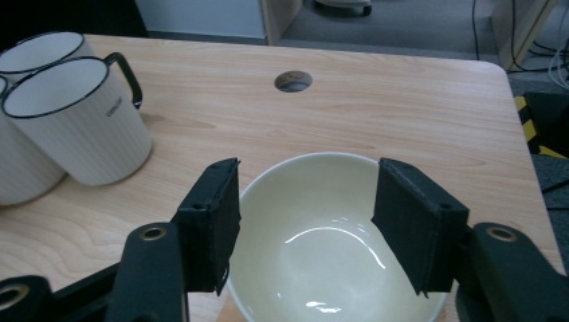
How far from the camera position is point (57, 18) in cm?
137.2

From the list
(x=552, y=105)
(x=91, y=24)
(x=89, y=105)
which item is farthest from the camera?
(x=91, y=24)

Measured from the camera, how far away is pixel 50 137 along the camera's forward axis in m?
0.233

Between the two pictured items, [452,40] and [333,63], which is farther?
[452,40]

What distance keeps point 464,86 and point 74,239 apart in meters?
0.432

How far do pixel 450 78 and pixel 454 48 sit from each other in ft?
4.359

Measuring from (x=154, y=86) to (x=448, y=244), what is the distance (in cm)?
41.9

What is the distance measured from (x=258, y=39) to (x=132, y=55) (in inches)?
48.21

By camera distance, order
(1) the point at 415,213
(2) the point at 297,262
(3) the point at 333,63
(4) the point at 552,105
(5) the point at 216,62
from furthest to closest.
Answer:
(4) the point at 552,105 → (5) the point at 216,62 → (3) the point at 333,63 → (2) the point at 297,262 → (1) the point at 415,213

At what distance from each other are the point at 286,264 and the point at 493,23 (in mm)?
1908

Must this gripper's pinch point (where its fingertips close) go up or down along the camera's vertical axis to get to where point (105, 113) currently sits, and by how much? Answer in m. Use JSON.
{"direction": "up", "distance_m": 0.047}

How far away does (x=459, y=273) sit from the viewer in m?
0.070

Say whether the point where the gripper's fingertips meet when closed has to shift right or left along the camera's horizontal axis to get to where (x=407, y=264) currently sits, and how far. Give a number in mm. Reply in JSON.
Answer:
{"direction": "right", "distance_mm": 26}

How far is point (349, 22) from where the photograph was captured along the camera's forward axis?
1.715 metres

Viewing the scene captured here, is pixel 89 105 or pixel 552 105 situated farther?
pixel 552 105

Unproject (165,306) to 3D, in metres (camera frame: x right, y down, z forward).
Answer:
(-0.019, 0.024, 0.047)

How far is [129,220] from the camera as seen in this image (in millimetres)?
260

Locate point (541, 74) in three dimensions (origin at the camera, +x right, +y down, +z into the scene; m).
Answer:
(1.133, -0.380, 1.270)

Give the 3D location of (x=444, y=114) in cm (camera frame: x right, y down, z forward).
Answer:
(17.2, -4.9, 30.9)

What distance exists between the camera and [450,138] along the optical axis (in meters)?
0.286

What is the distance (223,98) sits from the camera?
1.212ft

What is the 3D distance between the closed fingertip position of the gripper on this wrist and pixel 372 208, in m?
0.110

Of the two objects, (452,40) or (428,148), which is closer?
(428,148)

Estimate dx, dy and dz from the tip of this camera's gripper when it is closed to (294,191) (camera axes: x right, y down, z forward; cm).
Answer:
(-0.1, 1.5, 9.4)

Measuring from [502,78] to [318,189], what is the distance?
29.1cm

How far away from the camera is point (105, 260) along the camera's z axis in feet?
0.775

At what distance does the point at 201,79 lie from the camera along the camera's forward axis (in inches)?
15.87
